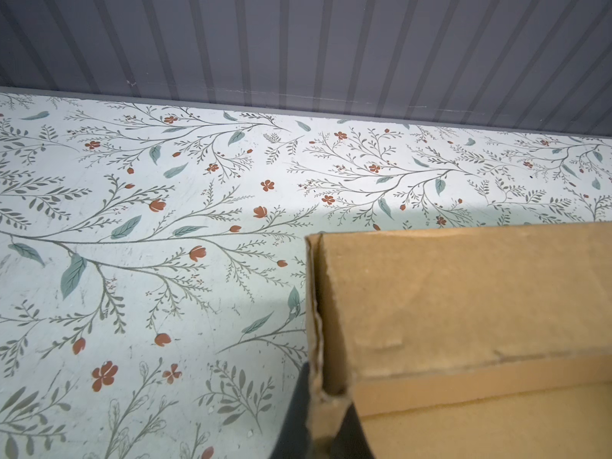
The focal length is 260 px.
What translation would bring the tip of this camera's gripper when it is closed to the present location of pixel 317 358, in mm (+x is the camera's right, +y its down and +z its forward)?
(-2, -21, -30)

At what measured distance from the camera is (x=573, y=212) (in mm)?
333

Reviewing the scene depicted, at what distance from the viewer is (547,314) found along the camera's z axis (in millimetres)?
67

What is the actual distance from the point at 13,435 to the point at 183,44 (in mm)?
411

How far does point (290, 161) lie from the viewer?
0.339m

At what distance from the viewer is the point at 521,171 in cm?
37.4

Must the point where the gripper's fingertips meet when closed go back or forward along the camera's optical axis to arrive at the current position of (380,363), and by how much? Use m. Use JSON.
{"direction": "back", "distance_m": 0.036}

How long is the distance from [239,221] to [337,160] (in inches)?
6.15

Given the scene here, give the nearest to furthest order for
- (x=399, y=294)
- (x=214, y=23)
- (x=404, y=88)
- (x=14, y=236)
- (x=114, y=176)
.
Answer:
(x=399, y=294), (x=14, y=236), (x=114, y=176), (x=214, y=23), (x=404, y=88)

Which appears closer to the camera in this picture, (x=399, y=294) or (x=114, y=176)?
(x=399, y=294)

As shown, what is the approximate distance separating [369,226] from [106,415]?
0.855 feet

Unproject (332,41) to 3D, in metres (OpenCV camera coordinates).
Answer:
(0.039, -0.252, 0.369)

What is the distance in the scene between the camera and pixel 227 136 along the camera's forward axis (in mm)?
354

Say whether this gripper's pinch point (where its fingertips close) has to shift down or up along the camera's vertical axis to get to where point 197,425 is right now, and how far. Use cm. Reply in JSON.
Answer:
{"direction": "down", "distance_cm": 7.3}

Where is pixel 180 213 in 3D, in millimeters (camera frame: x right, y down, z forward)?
(-129, -16, 276)

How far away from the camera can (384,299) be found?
7.0 cm

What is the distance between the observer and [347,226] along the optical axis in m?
0.285

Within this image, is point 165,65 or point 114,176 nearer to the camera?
point 114,176

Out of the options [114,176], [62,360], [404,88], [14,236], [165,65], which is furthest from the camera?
[404,88]

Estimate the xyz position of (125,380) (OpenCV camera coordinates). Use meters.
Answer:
(-0.127, 0.100, 0.189)

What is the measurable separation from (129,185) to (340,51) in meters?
0.327

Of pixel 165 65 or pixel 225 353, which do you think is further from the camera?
pixel 165 65

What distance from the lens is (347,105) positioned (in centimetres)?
44.2

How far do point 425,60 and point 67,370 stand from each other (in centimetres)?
52.7

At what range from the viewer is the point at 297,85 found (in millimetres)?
416

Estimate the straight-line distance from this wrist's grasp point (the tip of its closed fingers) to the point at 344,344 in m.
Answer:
0.042
